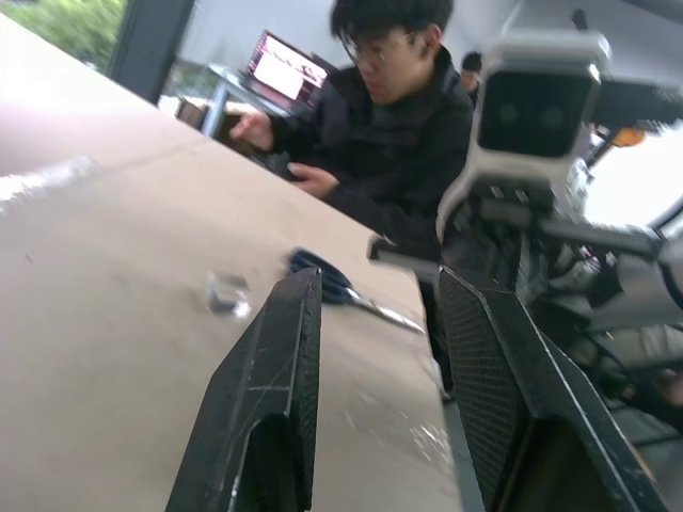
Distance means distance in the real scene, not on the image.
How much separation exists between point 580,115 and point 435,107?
2.527 ft

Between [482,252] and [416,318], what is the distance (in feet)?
1.11

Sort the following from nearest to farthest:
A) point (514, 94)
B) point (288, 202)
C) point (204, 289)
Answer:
1. point (514, 94)
2. point (204, 289)
3. point (288, 202)

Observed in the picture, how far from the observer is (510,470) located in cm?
6.4

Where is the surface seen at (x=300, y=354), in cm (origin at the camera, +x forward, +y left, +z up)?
(6.6, 0.7, -1.6)

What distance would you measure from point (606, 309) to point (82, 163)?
471 millimetres

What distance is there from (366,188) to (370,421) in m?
0.70

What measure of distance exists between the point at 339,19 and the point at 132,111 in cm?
47.7

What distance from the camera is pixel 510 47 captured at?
0.525 ft

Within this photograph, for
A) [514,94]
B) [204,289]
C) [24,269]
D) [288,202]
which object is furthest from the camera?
[288,202]

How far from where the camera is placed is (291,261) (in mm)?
436

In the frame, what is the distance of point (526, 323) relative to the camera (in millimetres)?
71

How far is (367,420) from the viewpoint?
0.29 metres

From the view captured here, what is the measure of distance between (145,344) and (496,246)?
0.680 ft

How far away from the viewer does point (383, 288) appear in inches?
20.57

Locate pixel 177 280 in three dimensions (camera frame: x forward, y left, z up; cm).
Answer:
(32.1, 12.6, -1.9)

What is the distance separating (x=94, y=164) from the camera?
15.64 inches

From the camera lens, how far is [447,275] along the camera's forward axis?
0.344 ft

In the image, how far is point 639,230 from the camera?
164mm

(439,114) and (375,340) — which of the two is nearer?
(375,340)

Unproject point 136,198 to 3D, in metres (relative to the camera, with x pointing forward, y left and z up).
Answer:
(0.389, 0.192, 0.052)

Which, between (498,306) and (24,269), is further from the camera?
(24,269)

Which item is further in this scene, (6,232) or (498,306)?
(6,232)
